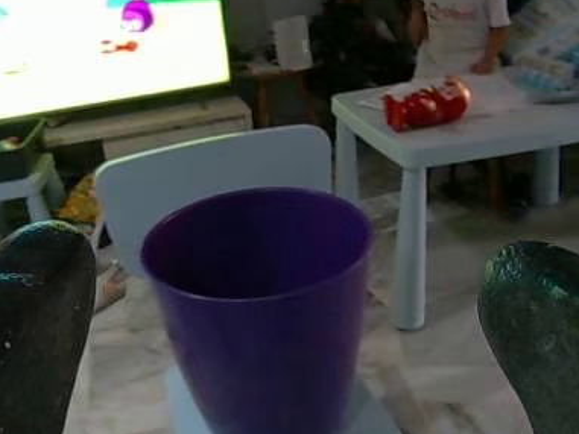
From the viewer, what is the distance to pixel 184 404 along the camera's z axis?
0.915 meters

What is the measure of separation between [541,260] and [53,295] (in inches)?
2.72

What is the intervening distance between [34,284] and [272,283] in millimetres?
822

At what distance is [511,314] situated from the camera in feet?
0.321

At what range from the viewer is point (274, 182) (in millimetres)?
958

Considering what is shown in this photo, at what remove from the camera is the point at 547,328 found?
8.8 centimetres

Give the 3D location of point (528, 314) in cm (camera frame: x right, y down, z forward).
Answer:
(3.5, 1.4, 9.3)

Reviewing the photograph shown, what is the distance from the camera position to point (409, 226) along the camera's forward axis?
4.556ft

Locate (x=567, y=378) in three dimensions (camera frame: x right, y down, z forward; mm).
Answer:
(36, 21, 82)

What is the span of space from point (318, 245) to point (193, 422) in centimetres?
31.0

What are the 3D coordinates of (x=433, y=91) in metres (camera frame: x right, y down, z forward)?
(0.324, -0.284, 1.419)

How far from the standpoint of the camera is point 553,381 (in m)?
0.085

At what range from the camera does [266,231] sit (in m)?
0.869

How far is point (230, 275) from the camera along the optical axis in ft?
2.863

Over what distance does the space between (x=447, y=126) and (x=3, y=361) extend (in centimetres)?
142.0

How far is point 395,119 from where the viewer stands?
1.407m
